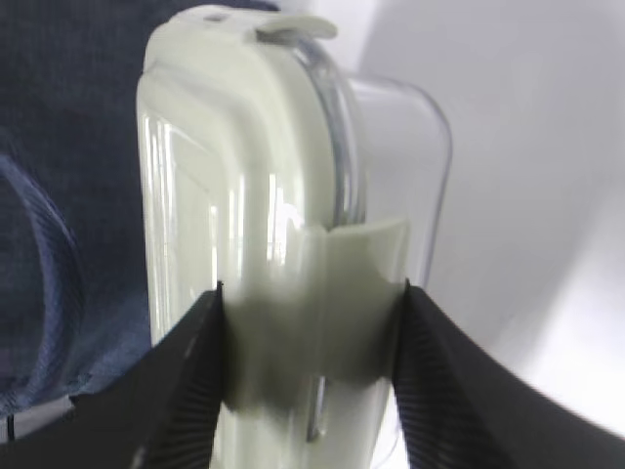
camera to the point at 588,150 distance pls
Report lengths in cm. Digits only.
13.9

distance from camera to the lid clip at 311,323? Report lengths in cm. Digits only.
9.6

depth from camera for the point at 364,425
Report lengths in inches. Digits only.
4.5

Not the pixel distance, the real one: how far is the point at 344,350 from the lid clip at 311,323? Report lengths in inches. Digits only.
0.4

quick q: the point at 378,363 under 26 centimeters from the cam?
Yes

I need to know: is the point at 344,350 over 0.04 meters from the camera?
Yes

